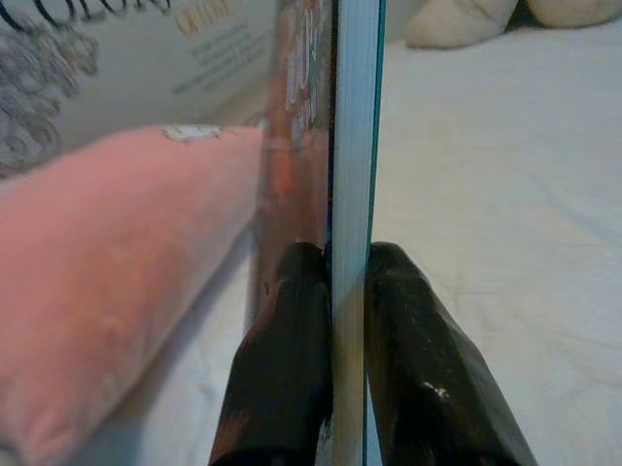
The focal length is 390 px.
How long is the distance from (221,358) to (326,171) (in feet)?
0.943

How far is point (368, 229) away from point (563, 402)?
0.261 metres

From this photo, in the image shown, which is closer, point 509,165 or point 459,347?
point 459,347

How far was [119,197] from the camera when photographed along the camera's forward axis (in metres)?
0.328

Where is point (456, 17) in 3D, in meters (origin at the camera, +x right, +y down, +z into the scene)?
(0.343, -0.493, 0.908)

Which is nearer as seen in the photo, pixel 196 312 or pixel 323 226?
pixel 323 226

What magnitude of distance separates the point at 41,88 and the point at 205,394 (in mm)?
418

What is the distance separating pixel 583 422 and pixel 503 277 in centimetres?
13.0

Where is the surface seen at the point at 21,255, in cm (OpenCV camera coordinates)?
(-20.3, 1.8, 28.0)

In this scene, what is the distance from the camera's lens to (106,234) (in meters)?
0.302

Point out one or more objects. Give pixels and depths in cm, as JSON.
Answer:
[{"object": "white mattress", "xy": [504, 176], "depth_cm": 47.8}]

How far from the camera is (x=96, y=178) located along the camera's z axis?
1.143 feet

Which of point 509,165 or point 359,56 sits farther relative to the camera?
point 509,165

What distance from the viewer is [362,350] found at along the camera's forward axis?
8.5 cm

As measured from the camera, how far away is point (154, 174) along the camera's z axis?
354mm

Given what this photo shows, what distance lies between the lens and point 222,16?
76.2 cm

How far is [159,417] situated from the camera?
30.8cm

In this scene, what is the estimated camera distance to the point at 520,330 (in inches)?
11.98
